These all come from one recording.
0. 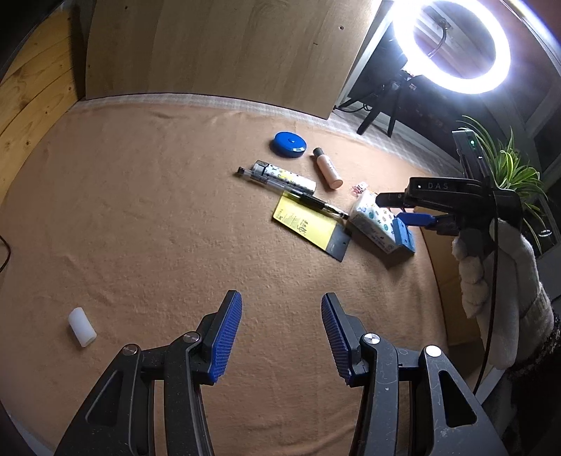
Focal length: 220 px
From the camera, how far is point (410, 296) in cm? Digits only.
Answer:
24.5
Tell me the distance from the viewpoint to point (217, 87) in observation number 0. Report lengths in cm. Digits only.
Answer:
32.2
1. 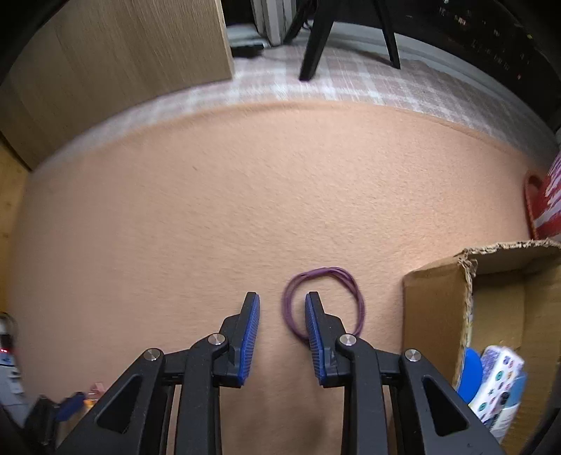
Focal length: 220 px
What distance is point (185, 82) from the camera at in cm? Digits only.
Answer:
18.2
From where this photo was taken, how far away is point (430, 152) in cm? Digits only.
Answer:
14.7
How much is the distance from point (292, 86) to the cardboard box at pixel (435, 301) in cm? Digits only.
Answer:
21.8
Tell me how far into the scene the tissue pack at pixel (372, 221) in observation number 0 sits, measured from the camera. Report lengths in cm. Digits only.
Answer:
24.7
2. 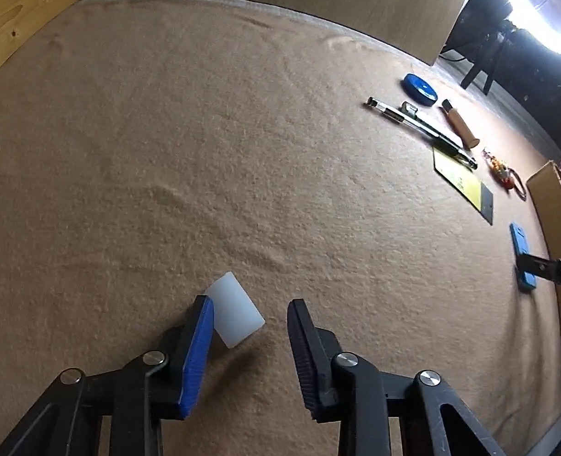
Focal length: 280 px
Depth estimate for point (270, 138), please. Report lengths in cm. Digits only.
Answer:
18.7
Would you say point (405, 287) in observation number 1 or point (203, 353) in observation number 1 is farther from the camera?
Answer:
point (405, 287) in observation number 1
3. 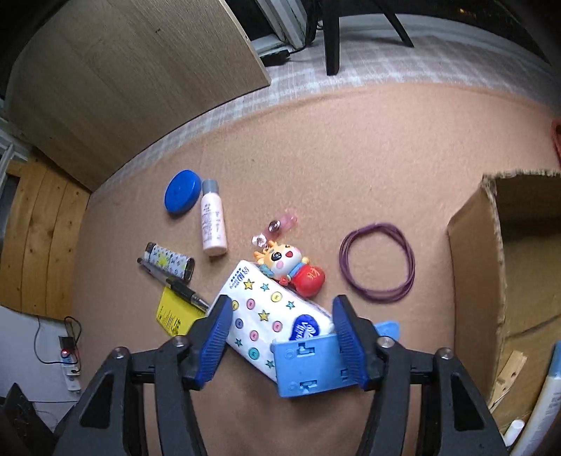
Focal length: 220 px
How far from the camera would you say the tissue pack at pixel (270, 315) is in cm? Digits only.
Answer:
12.1
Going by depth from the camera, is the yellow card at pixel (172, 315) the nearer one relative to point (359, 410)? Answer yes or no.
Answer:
No
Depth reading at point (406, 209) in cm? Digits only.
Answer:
13.1
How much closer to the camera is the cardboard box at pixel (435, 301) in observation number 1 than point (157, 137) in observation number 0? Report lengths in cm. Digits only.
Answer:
16.0
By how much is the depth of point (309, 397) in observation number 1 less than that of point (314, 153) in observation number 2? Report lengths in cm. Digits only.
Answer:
7.9
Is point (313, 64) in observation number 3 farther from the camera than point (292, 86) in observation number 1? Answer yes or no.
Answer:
Yes
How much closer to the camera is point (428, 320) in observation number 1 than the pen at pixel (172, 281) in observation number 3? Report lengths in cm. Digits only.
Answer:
10.0
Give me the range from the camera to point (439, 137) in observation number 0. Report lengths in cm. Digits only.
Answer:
57.0
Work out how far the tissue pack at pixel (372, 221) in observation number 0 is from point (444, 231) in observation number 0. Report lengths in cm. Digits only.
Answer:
10.8
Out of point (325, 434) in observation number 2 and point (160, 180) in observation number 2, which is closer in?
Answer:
point (325, 434) in observation number 2
